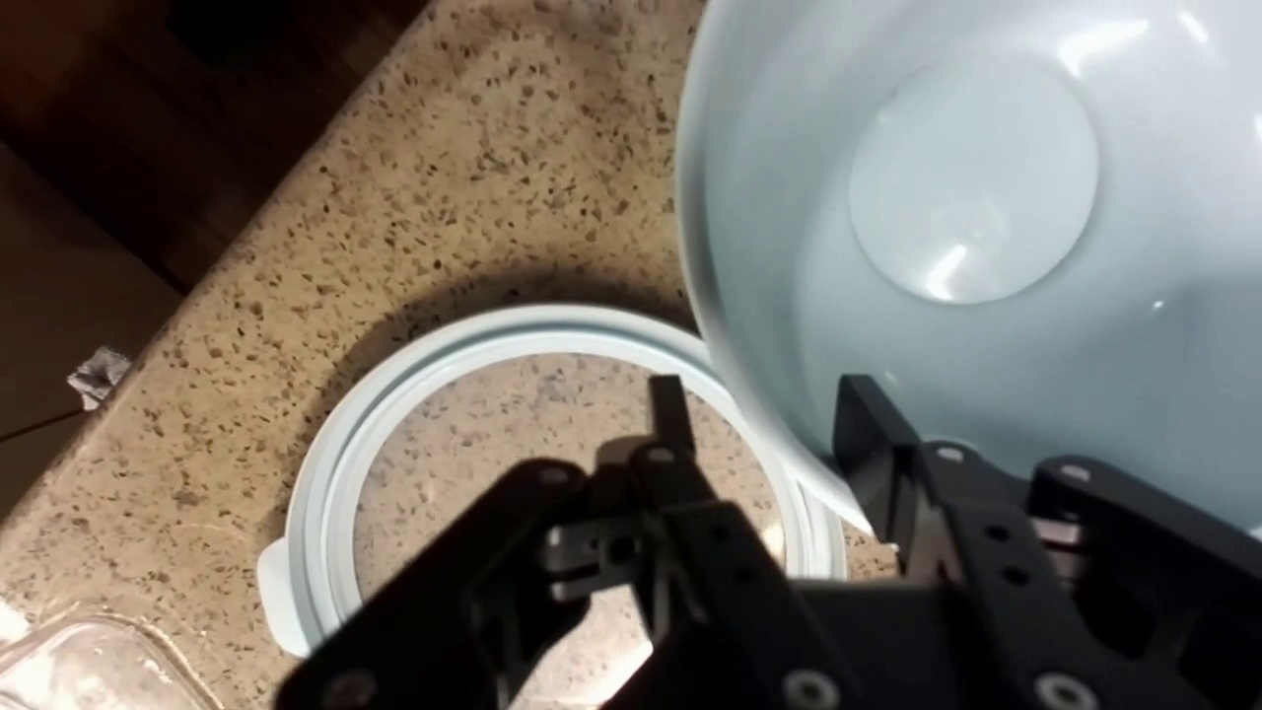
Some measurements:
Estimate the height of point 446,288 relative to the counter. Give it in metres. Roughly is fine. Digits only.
0.00
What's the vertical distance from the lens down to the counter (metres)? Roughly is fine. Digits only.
0.24
